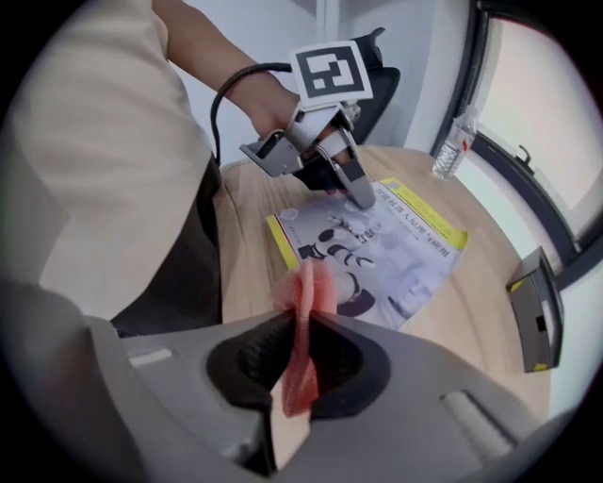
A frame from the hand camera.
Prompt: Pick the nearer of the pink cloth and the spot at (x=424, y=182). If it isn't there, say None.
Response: pink cloth

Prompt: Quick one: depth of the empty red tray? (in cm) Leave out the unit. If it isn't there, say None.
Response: None

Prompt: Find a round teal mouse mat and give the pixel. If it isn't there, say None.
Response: None

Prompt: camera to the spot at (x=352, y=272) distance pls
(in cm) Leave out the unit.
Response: 14.1

